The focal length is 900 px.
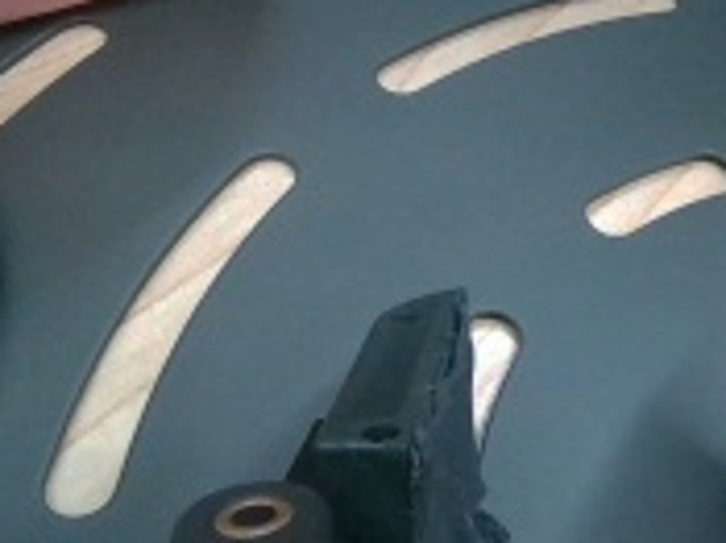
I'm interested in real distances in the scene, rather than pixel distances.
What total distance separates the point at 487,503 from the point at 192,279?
0.161 feet

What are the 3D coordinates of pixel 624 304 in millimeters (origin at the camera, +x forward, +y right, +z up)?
(120, 36, -4)

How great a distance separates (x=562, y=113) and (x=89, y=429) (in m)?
0.082

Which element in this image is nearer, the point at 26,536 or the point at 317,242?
the point at 26,536

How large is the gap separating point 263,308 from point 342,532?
0.178 feet

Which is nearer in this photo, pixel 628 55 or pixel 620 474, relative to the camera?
pixel 620 474

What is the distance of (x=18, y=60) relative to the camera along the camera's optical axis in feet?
0.487

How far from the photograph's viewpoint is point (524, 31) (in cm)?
15.2

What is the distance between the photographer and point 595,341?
0.385 ft

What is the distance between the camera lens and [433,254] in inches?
4.96

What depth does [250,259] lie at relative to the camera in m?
0.127

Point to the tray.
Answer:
(491,138)

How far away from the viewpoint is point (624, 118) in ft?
0.460

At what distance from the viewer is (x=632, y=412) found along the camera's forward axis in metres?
0.111

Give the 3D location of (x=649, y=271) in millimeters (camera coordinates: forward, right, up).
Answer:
(123, 41, 0)

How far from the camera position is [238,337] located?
0.119m

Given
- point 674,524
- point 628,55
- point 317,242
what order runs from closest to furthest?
1. point 674,524
2. point 317,242
3. point 628,55
